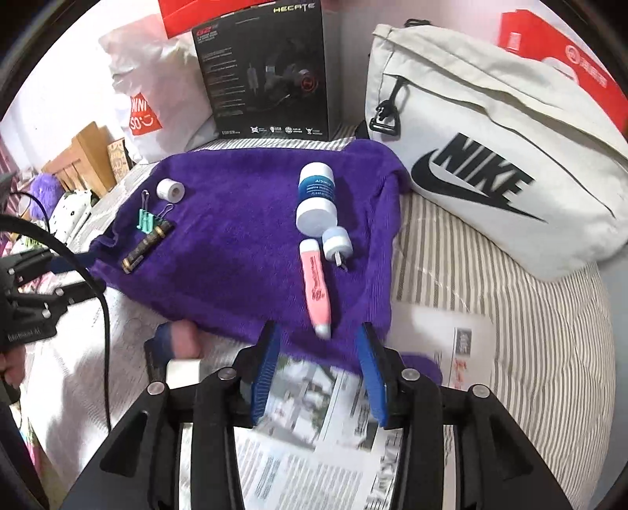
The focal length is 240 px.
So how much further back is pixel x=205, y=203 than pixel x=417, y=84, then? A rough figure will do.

Around 96 mm, I think.

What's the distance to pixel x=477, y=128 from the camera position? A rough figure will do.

The depth is 151 mm.

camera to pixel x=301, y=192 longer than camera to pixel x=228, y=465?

Yes

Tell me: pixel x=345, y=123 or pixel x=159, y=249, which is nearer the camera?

It looks like pixel x=159, y=249 is nearer.

